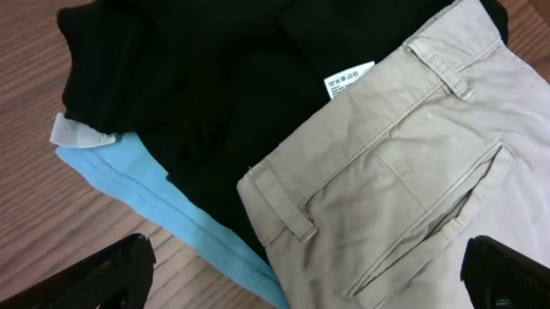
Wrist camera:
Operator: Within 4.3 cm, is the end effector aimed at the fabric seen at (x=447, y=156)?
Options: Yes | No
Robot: No
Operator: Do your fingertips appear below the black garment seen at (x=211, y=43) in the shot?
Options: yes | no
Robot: yes
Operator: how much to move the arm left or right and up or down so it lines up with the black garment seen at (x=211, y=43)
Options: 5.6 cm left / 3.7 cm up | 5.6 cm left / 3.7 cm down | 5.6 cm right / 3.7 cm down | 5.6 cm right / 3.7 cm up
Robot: 5.6 cm left / 3.7 cm up
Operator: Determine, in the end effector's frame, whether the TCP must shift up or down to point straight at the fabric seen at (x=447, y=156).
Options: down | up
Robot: down
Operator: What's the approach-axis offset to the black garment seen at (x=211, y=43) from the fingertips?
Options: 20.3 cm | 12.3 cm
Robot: 12.3 cm
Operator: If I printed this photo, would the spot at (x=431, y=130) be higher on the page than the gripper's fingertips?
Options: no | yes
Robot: yes
